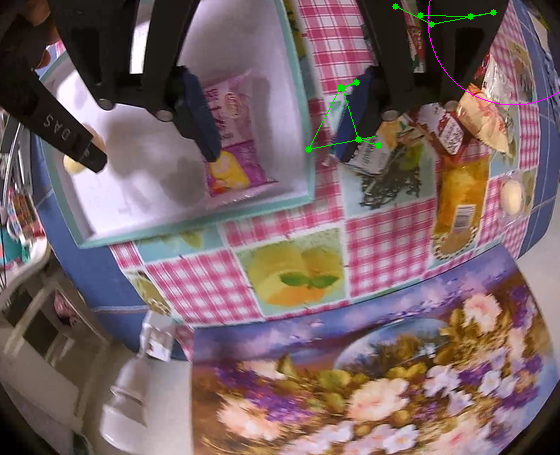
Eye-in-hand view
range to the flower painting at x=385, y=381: 19.6 centimeters.
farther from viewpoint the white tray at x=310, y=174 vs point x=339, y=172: Point x=339, y=172.
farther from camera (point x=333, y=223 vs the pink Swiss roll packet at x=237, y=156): Point x=333, y=223.
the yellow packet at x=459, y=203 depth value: 16.9 centimeters.
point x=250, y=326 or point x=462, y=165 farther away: Point x=250, y=326.
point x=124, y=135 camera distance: 16.3 centimeters.
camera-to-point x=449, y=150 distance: 16.6 centimeters.
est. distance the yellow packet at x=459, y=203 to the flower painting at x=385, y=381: 22.2 centimeters.
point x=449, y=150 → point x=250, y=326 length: 33.2 centimeters.
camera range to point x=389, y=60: 4.5 centimeters.
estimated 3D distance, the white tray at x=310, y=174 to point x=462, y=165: 16.9 centimeters.
